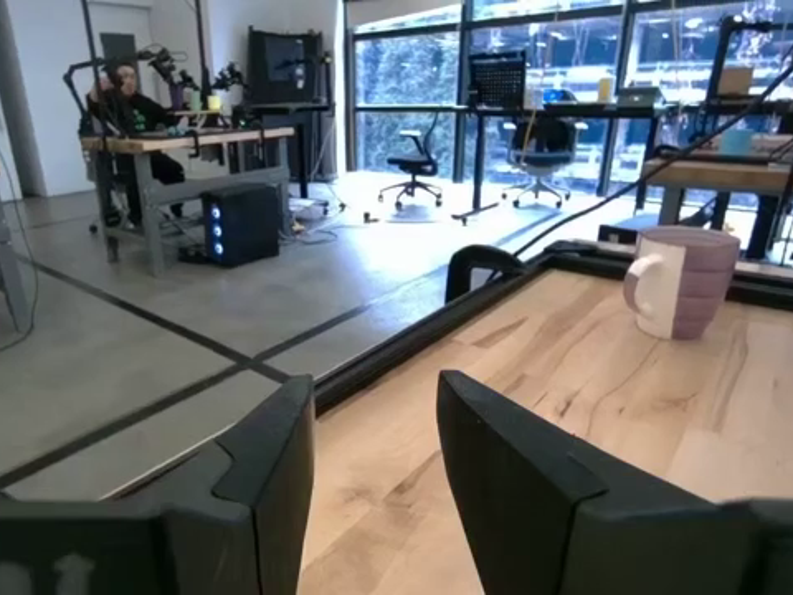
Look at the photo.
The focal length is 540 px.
### How wide is the ribbed lavender mug seen at 679,273 from the gripper's point of view? (in millimetres)
approximately 94 millimeters

### Which one is less deep in the scene, the black strip seen at 30,468 or the ribbed lavender mug seen at 679,273?
the ribbed lavender mug

